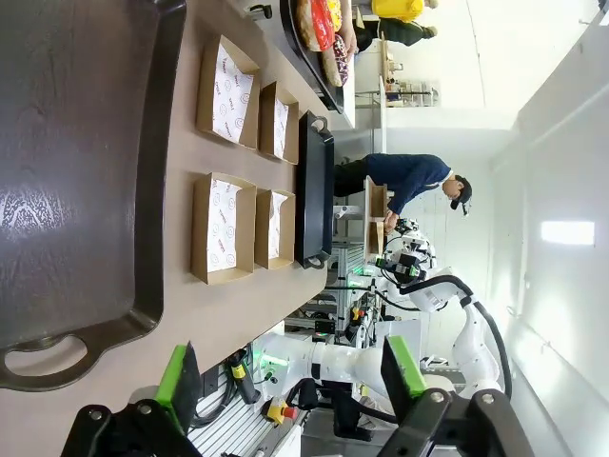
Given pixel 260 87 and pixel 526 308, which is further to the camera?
pixel 526 308

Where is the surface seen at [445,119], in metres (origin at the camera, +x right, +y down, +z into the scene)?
(1.700, -1.360, 3.754)

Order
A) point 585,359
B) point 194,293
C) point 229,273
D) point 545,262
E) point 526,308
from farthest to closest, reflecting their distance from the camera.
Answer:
point 526,308, point 545,262, point 585,359, point 229,273, point 194,293

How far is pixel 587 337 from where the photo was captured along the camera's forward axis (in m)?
1.947

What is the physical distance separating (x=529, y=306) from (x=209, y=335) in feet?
12.598

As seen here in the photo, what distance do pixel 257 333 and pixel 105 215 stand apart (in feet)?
1.353

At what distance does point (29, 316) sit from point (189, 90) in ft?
1.070

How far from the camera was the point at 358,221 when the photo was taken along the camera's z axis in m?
2.597

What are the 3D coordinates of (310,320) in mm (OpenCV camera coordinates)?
(48, 658, 2536)

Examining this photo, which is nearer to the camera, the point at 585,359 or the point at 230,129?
the point at 230,129

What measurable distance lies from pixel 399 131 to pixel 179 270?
4013 millimetres

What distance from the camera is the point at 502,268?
401.6 cm

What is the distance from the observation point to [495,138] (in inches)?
147.46

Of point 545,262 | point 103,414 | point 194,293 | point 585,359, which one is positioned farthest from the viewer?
point 545,262

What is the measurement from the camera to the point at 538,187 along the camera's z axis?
3014mm

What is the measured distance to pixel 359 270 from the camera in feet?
8.909

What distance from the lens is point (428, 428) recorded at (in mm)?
79

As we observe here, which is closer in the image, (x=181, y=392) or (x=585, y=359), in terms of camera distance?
(x=181, y=392)

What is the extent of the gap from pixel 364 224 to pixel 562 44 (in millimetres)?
3573

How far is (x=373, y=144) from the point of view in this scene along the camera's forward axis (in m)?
4.060

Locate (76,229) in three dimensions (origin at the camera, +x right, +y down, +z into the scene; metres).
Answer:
(-0.199, -0.003, 0.256)

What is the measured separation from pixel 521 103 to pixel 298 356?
4117 mm

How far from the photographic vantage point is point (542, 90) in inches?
104.46
